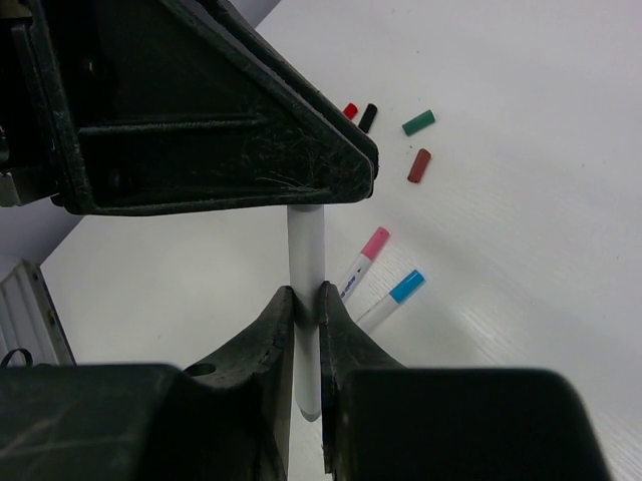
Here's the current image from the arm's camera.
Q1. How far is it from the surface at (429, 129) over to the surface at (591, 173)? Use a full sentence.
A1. A string stretched from the surface at (429, 129) to the surface at (591, 173) would measure 140 mm.

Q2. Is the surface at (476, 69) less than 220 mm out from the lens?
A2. no

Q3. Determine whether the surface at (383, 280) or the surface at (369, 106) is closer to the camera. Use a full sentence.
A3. For the surface at (383, 280) versus the surface at (369, 106), closer to the camera is the surface at (383, 280).

